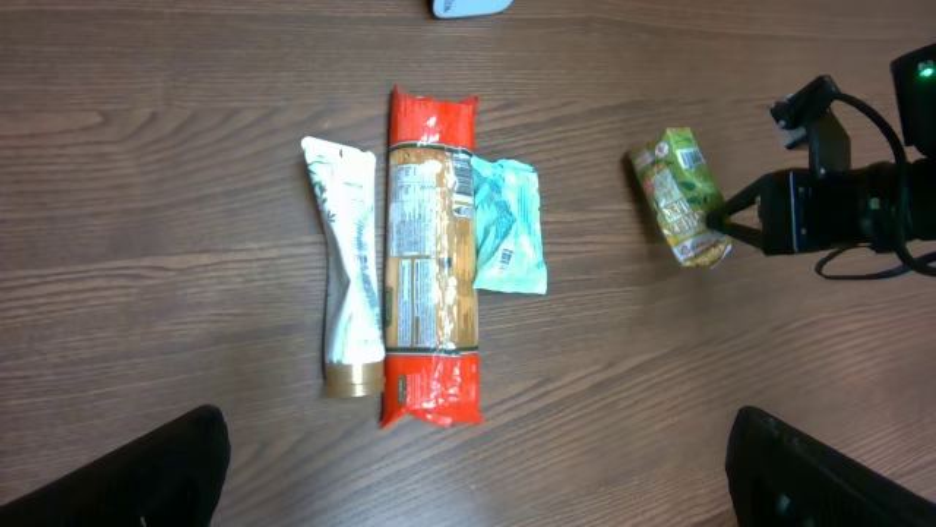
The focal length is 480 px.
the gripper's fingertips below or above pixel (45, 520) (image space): above
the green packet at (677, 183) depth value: 0.47 m
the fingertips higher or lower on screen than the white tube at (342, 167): lower
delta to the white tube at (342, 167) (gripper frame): left 0.11 m / down 0.03 m / forward 0.32 m
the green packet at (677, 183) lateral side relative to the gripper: right
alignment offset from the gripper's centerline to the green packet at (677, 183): right 0.21 m / down 0.06 m
